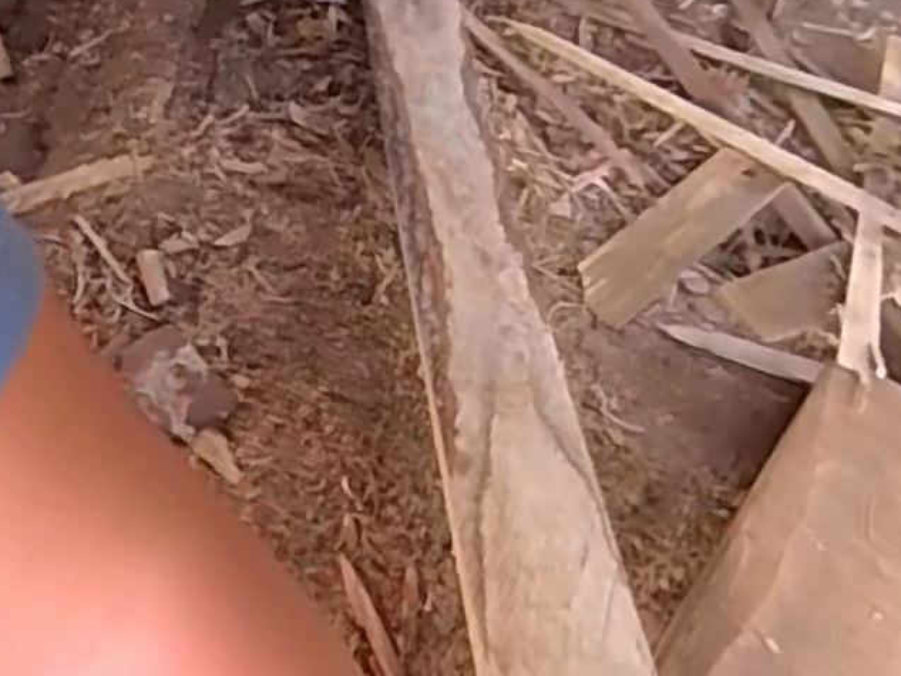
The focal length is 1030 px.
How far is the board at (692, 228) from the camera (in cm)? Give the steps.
Edge pixels: (588, 309), (759, 167)
Real size: about 17.5 cm
Size in the image = sqrt((759 - 588)^2 + (309 - 167)^2) = 222 px
Distance from the camera = focal length * real size / size in the image = 1030 * 17.5 / 222 = 81.2 cm
